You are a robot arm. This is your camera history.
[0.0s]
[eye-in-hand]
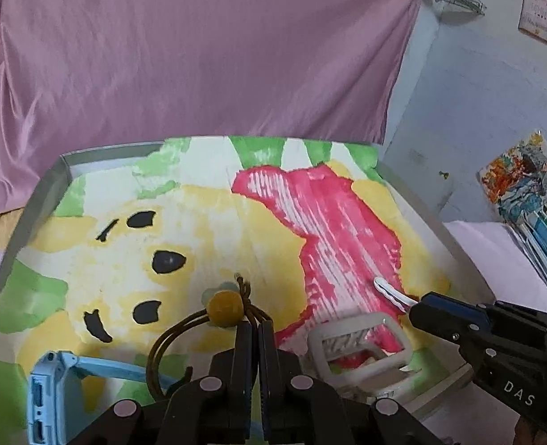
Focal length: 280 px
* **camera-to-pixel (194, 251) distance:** 182 millimeters
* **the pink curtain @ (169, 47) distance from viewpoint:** 622 millimeters
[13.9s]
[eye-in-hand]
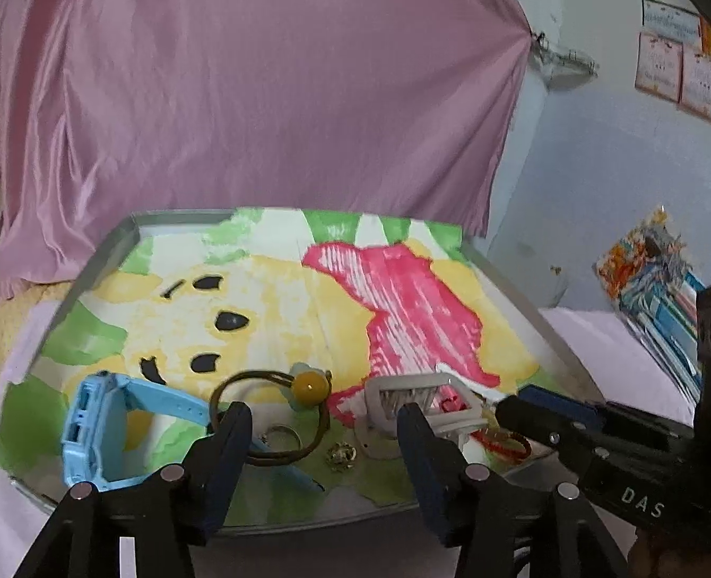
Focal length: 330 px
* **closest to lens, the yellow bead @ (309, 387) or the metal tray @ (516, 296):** The yellow bead
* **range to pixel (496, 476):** 70 millimeters
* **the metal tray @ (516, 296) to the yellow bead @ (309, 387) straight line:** 228 millimeters
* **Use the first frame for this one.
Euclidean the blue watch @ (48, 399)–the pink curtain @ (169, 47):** 826 millimeters
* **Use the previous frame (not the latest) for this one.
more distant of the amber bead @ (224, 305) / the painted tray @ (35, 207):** The painted tray
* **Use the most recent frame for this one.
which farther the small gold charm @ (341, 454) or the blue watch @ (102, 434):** The small gold charm
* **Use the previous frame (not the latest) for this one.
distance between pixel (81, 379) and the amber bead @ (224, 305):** 81 millimeters
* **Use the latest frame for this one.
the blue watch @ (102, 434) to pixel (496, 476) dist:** 130 millimeters
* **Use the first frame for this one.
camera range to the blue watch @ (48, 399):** 58 millimeters
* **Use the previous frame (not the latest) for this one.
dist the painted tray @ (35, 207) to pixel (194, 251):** 130 millimeters
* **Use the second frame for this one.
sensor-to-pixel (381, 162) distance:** 937 millimeters
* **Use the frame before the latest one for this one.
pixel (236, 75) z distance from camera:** 762 millimeters
